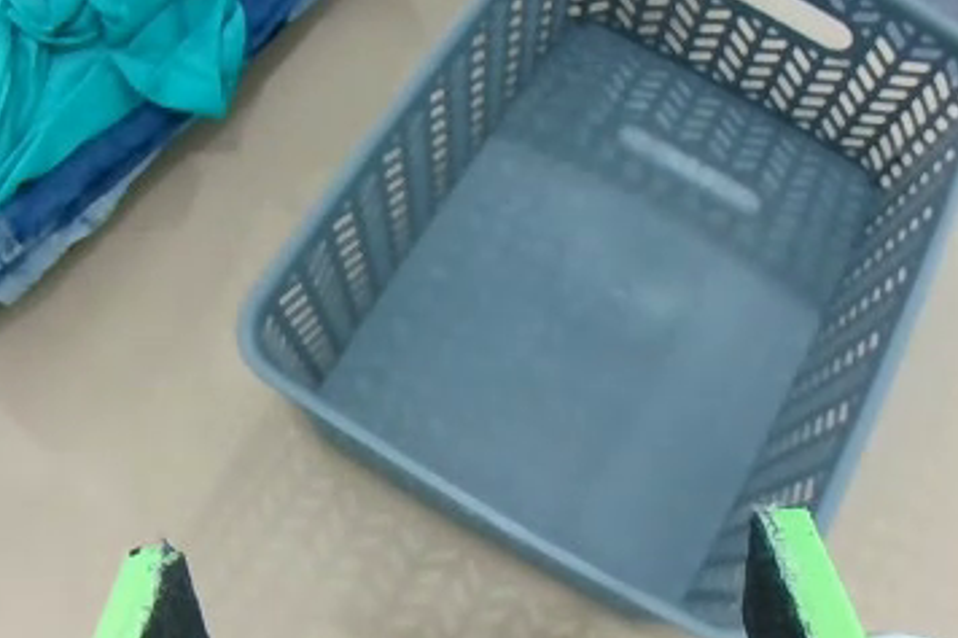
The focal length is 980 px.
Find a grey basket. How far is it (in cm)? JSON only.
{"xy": [604, 294], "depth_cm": 49.1}
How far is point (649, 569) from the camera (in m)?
0.445
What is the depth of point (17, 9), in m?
0.417
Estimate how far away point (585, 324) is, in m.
0.485
